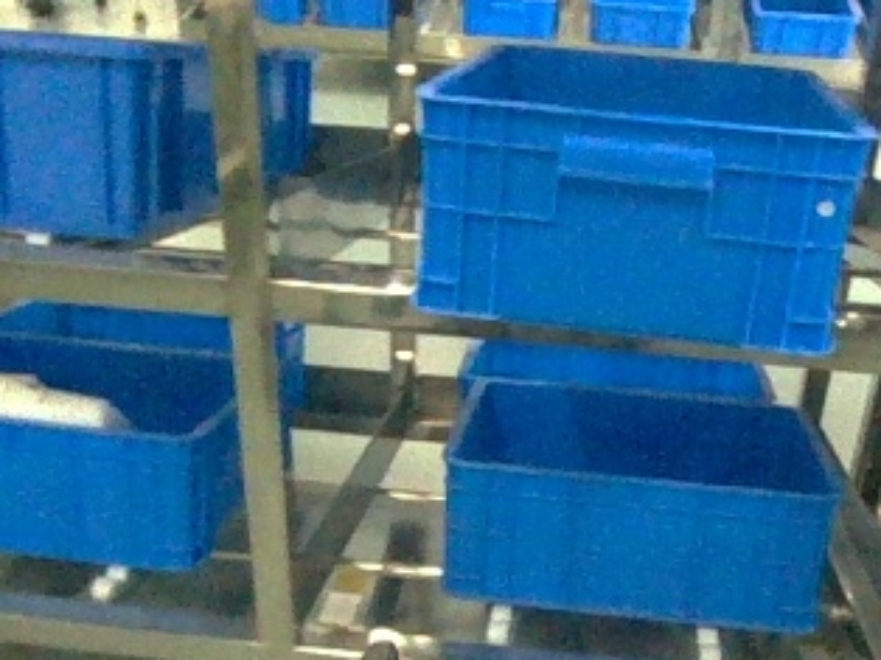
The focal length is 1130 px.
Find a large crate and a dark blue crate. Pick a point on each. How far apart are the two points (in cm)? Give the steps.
Large crate: at (141, 498), depth ~ 124.8 cm
Dark blue crate: at (671, 506), depth ~ 118.4 cm
Gap in the image plane ~ 57.7 cm
Depth gap = 124.8 - 118.4 = 6.4 cm
Straight-line distance = sqrt(gap in the image plane**2 + depth gap**2) = sqrt(57.7**2 + 6.4**2) = 58.1 cm
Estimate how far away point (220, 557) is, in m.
1.39
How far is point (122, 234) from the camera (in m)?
1.03
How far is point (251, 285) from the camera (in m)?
0.97
